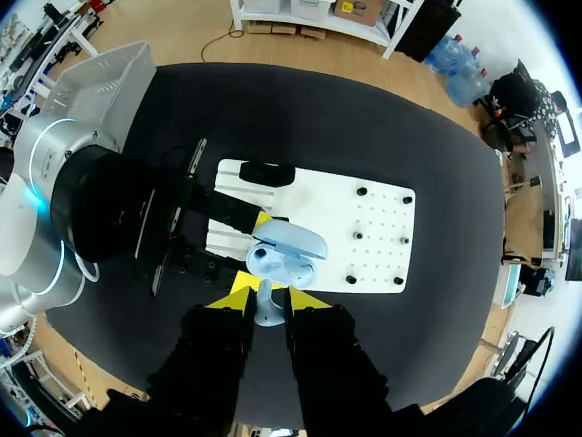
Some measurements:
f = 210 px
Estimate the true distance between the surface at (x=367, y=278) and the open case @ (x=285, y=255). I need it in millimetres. 189
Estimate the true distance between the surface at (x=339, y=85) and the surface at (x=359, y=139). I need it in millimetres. 106
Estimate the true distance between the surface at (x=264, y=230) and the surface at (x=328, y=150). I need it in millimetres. 208
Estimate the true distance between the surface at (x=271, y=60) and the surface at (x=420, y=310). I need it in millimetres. 1462
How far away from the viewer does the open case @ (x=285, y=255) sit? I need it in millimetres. 138
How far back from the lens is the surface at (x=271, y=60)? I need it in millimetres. 1080
